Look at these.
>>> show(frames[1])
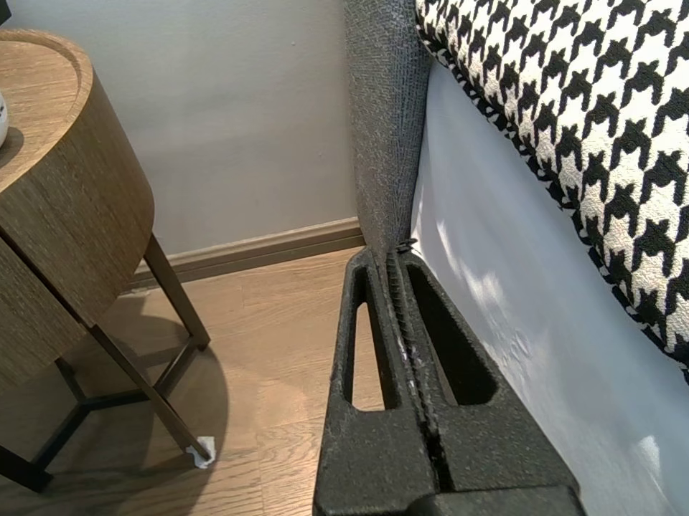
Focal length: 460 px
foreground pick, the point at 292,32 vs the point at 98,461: the point at 292,32
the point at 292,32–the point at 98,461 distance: 78cm
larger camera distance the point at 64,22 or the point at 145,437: the point at 145,437
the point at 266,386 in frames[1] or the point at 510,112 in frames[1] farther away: the point at 266,386 in frames[1]
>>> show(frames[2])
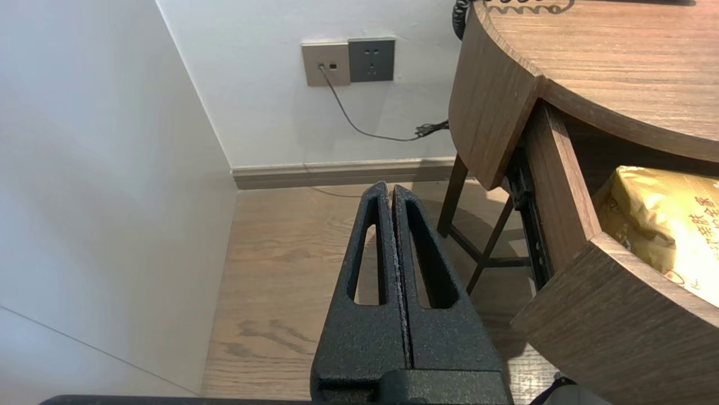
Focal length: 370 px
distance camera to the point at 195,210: 68cm
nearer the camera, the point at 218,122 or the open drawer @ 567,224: the open drawer @ 567,224
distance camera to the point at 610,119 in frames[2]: 27cm
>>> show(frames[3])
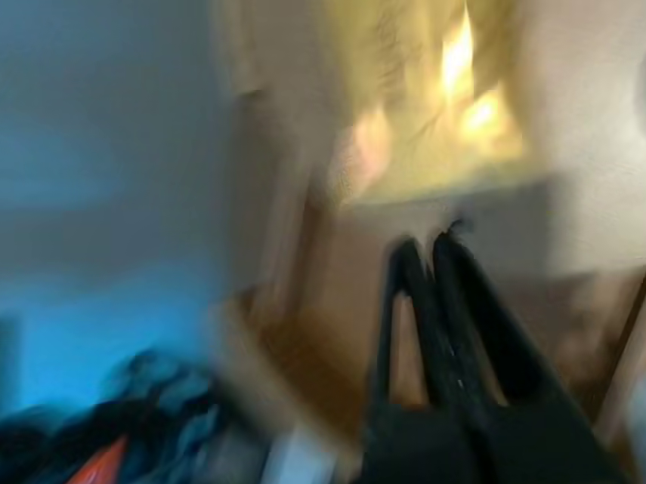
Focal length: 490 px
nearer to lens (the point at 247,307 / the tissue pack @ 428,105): the tissue pack @ 428,105
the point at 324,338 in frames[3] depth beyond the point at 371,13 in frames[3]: 22cm
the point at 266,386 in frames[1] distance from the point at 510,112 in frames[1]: 76cm
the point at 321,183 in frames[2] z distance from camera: 92cm
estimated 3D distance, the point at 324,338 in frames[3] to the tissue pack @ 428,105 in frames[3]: 27cm
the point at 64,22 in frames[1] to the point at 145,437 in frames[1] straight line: 68cm
